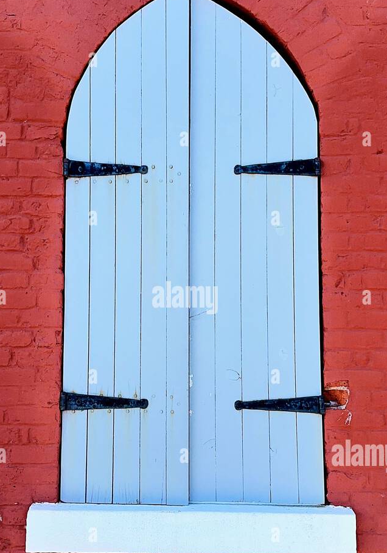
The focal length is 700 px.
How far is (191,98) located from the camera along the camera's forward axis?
3.13m

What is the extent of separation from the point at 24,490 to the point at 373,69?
231 centimetres

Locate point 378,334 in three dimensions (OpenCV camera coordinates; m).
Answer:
(0.77, 0.24, 2.89)

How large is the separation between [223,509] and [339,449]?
1.74ft

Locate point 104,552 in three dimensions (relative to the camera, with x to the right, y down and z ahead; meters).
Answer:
(-0.35, 1.10, 2.70)

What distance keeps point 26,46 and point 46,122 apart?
1.14 ft

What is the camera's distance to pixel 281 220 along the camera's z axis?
3016mm

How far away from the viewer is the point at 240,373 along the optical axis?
2.92 m

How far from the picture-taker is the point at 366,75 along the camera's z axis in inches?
121

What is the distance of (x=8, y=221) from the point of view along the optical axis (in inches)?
118

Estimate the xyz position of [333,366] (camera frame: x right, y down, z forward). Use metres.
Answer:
(0.58, 0.37, 2.88)

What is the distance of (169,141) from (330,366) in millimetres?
1184

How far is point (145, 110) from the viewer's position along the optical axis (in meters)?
3.10

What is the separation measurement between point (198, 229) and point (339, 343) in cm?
77

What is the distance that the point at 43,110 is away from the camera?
3.07 metres

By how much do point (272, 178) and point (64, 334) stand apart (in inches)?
43.9

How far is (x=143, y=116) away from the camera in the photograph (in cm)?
309

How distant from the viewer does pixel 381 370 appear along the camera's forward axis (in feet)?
9.40
